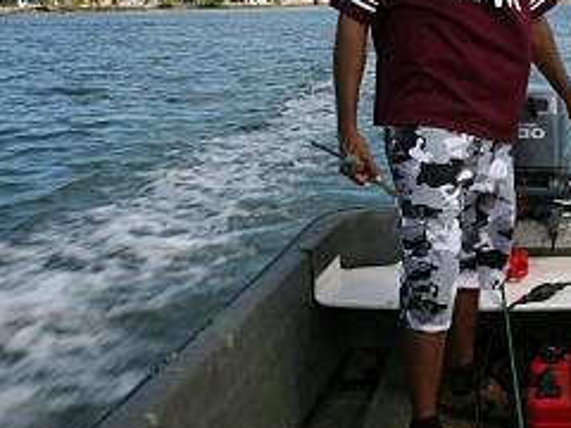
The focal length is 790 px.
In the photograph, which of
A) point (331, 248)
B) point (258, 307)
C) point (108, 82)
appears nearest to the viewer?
point (258, 307)

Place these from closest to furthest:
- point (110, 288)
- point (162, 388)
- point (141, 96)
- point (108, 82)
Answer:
point (162, 388) → point (110, 288) → point (141, 96) → point (108, 82)

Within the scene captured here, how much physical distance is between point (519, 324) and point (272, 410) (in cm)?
108

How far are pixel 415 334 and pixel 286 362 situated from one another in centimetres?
59

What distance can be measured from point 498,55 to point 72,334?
3902 mm

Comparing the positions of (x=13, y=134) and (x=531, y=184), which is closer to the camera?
(x=531, y=184)

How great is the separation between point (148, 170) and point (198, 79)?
36.2 ft

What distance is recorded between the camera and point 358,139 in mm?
2271

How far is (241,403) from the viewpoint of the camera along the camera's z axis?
2.42 m

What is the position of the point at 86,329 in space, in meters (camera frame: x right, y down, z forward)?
(-1.21, 0.72, 5.48)

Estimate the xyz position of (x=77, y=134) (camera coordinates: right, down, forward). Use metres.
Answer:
(-3.11, -1.27, 13.05)

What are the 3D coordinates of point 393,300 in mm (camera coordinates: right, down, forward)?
(432, 342, 3130)

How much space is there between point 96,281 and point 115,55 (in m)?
28.1

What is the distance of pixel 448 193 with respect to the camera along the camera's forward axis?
2.25 m

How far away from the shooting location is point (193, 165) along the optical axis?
32.7ft

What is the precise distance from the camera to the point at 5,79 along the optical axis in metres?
24.2

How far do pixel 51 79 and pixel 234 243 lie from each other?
58.6 feet

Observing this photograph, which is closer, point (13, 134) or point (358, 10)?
point (358, 10)

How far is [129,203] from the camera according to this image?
842 cm

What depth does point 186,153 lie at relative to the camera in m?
10.7

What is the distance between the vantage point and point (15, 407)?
4.63 metres

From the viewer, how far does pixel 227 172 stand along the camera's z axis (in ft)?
30.8

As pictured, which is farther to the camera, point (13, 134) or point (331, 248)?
point (13, 134)
